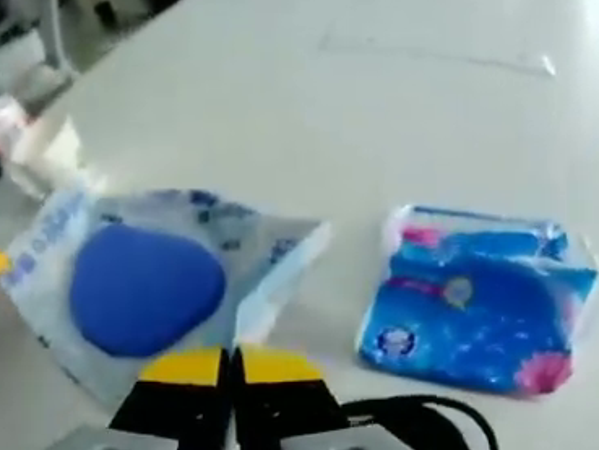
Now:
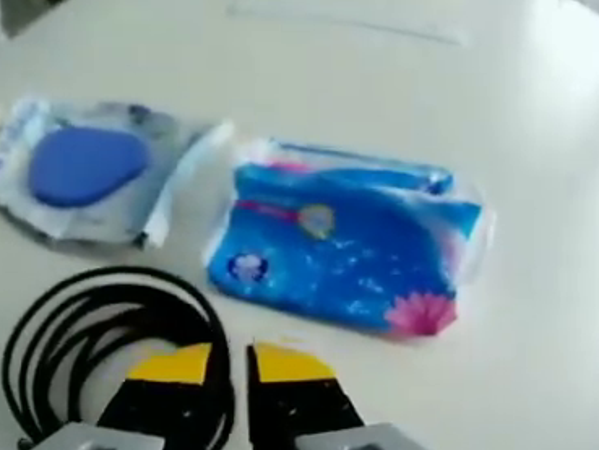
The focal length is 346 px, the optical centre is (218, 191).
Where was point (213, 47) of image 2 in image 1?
[316, 90]
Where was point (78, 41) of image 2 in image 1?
[162, 79]
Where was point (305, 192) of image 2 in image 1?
[452, 268]
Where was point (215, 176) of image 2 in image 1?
[350, 243]
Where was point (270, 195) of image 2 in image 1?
[417, 272]
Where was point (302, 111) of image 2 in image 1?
[424, 166]
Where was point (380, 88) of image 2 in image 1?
[489, 135]
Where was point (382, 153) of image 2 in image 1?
[502, 210]
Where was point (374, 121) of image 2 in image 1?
[490, 174]
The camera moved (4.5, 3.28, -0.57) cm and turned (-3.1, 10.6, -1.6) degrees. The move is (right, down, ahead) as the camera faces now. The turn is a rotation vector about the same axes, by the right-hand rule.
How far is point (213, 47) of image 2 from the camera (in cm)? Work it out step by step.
Match in image 1: (316, 90)
Lens distortion: too large to triangulate
Estimated depth: about 33.6 cm
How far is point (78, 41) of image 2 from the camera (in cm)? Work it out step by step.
Match in image 1: (162, 79)
Lens distortion: too large to triangulate
Estimated depth: about 43.1 cm
